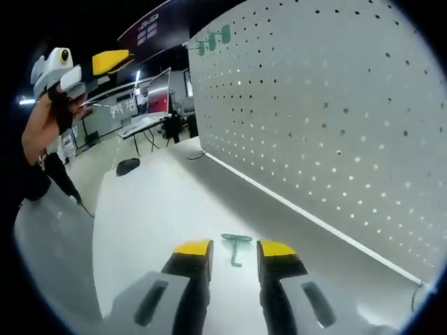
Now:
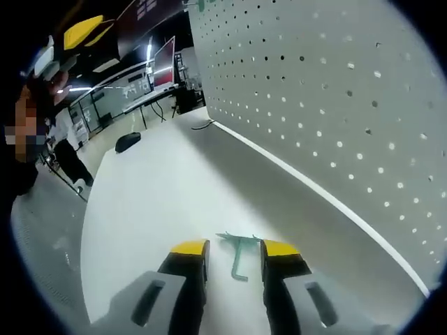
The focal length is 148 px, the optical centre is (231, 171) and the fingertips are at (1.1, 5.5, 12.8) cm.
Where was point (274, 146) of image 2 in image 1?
[265, 180]
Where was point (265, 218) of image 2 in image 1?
[259, 232]
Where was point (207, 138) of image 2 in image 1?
[201, 168]
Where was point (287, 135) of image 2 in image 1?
[276, 172]
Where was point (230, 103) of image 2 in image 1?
[221, 140]
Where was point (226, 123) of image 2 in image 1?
[217, 156]
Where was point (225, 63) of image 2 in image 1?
[222, 102]
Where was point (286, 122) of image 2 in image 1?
[276, 162]
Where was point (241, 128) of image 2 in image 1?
[231, 161]
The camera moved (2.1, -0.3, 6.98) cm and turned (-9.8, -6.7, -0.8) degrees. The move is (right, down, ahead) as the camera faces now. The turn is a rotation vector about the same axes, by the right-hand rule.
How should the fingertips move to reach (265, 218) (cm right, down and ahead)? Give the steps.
Same point in image 1: (259, 232)
Lens distortion: too large to triangulate
Estimated depth ≈ 15.2 cm
Right of the camera ≈ 3.6 cm
Down from the camera ≈ 5.2 cm
From the fingertips = (right, down, depth) - fingertips = (3.6, 5.2, 15.2) - (1.1, 5.5, 12.8) = (2.5, -0.3, 2.4) cm
Between the fingers? no
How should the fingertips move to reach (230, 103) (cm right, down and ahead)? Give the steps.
Same point in image 1: (221, 140)
Lens distortion: small
Corrected for the turn = (221, 140) rotated by (9.8, 6.7, 0.8) degrees = (239, 112)
Parallax in x = 239 - 230 = 9 px, too small to triangulate
Estimated depth ≈ 25.9 cm
Right of the camera ≈ -0.3 cm
Down from the camera ≈ -12.8 cm
From the fingertips = (right, down, depth) - fingertips = (-0.3, -12.8, 25.9) - (1.1, 5.5, 12.8) = (-1.4, -18.3, 13.1) cm
Between the fingers? no
